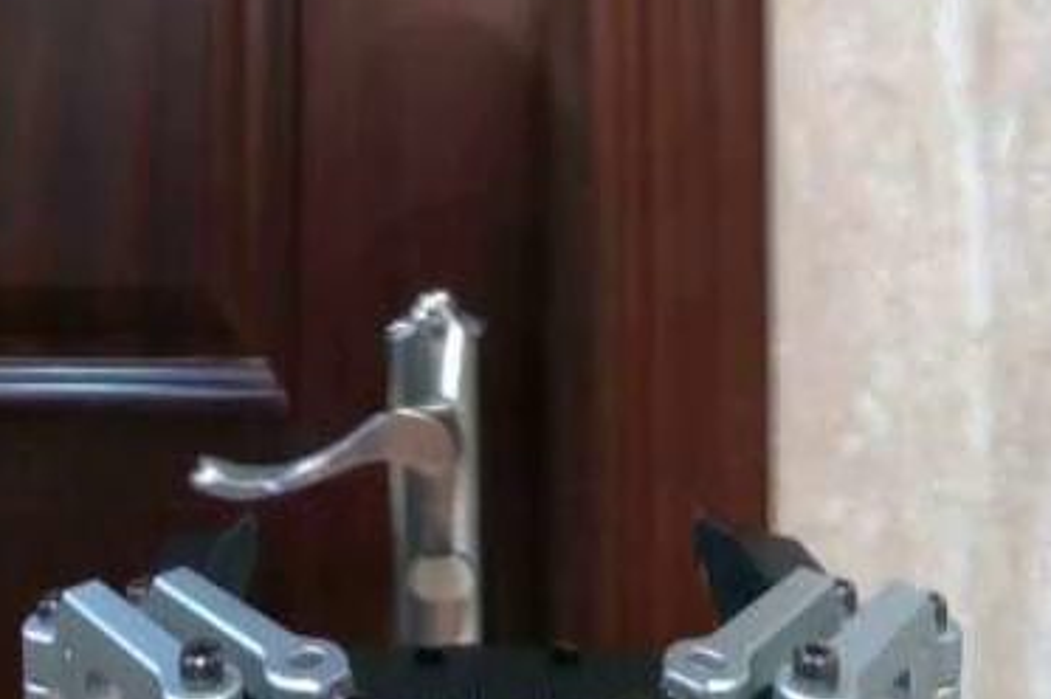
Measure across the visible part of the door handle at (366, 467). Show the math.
Real span ≈ 12.9 cm
Opposite edges: (195, 467), (477, 467)
Span in the image = 477 - 195 = 282 px
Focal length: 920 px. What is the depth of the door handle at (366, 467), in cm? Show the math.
Distance = focal length · real span / span in the image = 920 · 12.9 / 282 = 42.1 cm
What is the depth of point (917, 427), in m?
0.339
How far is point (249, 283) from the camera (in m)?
0.456
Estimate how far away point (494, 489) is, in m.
0.438
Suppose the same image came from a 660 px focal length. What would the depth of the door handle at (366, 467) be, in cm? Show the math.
Distance = focal length · real span / span in the image = 660 · 12.9 / 282 = 30.2 cm
